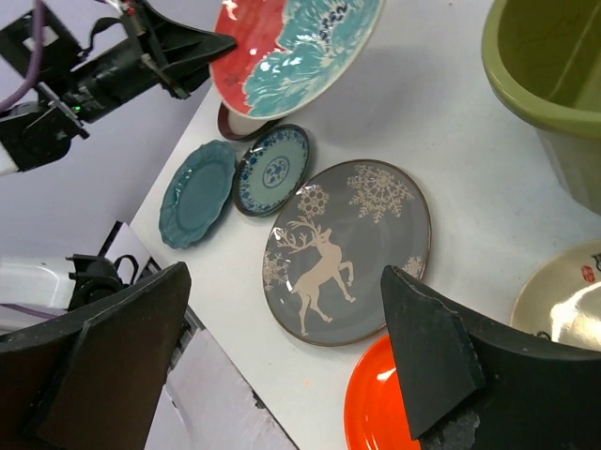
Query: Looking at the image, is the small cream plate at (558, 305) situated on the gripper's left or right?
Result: Right.
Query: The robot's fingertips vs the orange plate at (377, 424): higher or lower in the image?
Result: Higher.
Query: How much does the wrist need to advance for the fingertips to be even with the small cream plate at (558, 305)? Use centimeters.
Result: 4.7 cm.
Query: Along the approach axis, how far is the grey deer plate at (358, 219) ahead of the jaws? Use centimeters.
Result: 18.7 cm.
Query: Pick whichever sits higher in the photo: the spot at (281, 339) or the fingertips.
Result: The fingertips.
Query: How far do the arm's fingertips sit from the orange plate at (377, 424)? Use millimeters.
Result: 238 mm.
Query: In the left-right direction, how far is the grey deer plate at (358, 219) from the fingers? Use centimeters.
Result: Right 6.9 cm.
